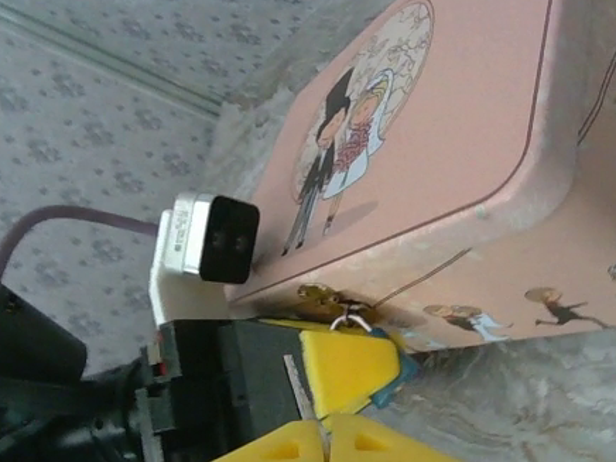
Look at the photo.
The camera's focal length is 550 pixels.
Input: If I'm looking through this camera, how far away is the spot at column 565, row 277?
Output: The depth is 17 cm.
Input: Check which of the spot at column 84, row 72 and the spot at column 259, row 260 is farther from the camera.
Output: The spot at column 84, row 72, by depth.
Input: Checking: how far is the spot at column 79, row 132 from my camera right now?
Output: I'd estimate 86 cm.
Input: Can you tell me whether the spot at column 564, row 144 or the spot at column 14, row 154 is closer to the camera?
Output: The spot at column 564, row 144 is nearer the lens.
